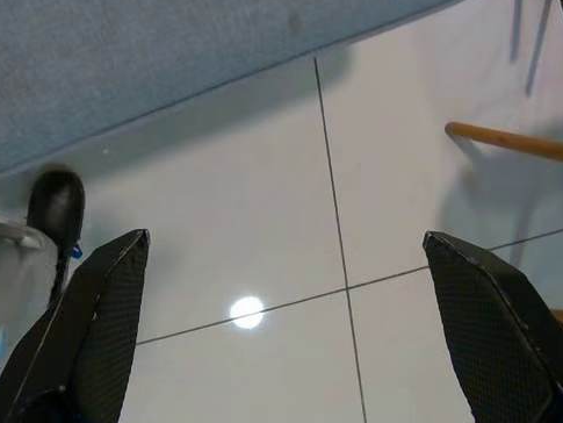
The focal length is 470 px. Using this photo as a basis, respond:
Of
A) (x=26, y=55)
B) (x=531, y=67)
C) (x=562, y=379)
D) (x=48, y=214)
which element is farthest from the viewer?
(x=531, y=67)

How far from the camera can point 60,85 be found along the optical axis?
9.95 inches

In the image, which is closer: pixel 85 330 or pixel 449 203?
pixel 85 330

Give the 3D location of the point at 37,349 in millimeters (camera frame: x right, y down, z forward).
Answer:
(-38, 22, 72)

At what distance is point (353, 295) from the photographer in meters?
0.781

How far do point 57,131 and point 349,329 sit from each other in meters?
0.629

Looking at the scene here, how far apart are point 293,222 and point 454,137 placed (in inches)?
11.98

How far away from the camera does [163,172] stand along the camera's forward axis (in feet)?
2.126

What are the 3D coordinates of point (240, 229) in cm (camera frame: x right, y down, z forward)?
(-6.2, 2.6, 69.8)

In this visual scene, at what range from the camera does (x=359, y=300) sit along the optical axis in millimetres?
786

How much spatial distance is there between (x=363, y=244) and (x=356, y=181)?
0.103 m

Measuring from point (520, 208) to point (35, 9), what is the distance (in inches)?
32.66

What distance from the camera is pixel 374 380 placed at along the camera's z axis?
0.831 m

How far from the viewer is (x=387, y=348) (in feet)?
2.694

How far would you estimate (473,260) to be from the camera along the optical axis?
9.6cm

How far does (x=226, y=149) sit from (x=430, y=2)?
0.394 m

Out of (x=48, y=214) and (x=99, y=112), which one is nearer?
(x=99, y=112)

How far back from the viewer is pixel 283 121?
0.681 m

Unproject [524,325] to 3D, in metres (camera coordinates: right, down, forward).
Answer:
(0.039, 0.018, 0.080)

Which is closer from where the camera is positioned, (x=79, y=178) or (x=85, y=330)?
(x=85, y=330)

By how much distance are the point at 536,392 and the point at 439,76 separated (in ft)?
2.442

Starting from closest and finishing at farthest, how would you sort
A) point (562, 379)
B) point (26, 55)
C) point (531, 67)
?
point (562, 379), point (26, 55), point (531, 67)

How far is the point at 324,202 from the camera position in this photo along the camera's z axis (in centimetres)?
72.7
